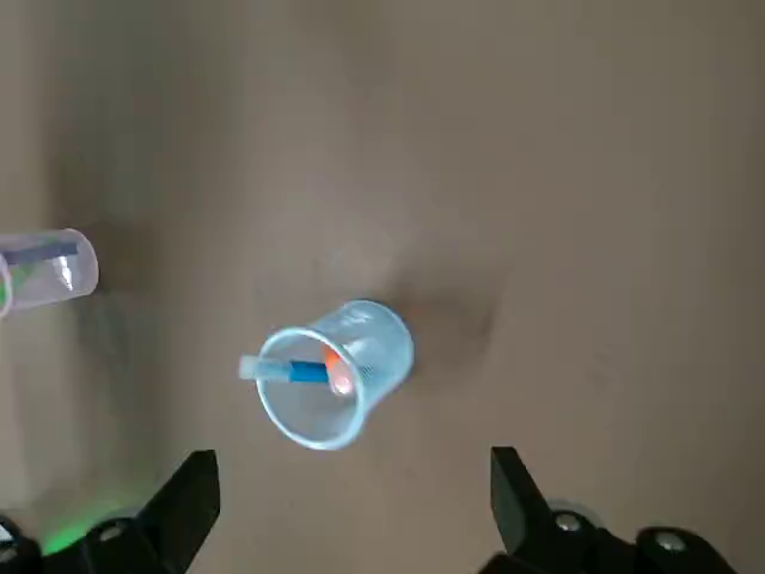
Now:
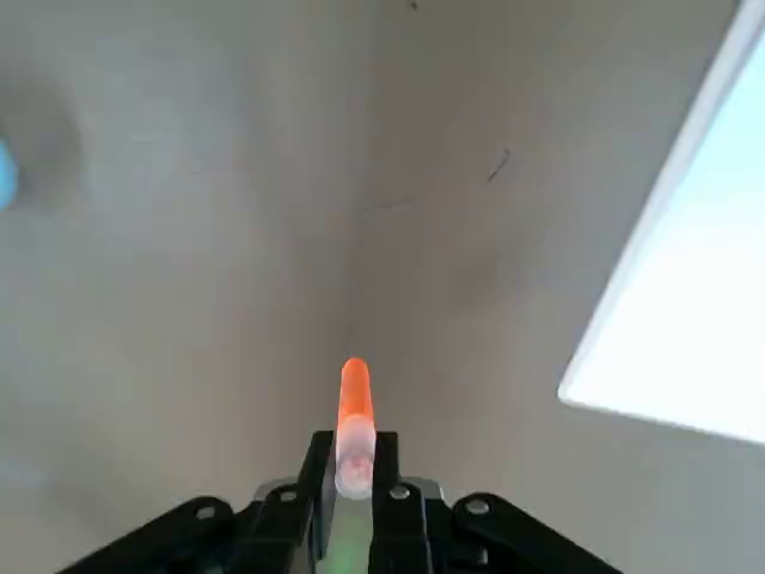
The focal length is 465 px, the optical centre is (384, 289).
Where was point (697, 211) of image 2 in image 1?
out of view
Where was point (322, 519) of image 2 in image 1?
on the gripper
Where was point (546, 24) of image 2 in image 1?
out of view
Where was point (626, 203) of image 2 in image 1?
out of view
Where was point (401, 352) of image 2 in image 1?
out of view
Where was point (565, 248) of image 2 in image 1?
out of view
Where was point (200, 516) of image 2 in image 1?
on the gripper
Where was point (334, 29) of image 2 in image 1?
out of view
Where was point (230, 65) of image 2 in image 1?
[680, 294]
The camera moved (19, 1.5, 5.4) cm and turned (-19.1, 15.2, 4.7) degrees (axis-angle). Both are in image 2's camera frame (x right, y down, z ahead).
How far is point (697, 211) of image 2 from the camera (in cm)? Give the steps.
Match in image 1: out of view, so can't triangulate
Estimated depth ≈ 26.2 cm
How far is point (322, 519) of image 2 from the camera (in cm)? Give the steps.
Match in image 1: it moves with the camera, so can't triangulate
Estimated depth ≈ 11.7 cm
